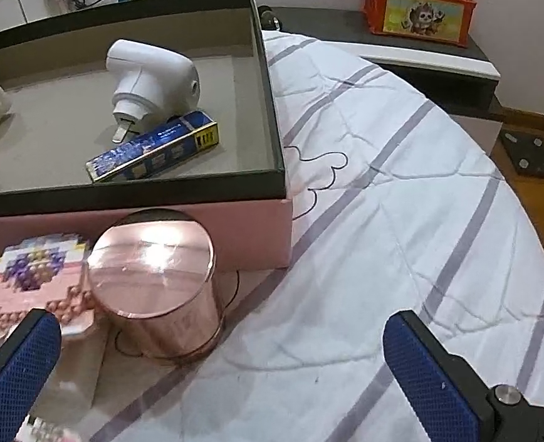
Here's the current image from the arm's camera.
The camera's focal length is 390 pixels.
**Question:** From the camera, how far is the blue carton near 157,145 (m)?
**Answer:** Around 0.207 m.

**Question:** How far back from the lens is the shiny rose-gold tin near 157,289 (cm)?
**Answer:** 11.9 cm from the camera.

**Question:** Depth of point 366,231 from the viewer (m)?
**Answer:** 0.189 m or so.

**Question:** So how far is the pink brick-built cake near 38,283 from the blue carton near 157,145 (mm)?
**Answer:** My estimate is 110 mm.

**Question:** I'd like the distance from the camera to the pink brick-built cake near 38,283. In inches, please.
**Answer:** 4.8 in, roughly.

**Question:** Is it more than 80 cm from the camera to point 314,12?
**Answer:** yes

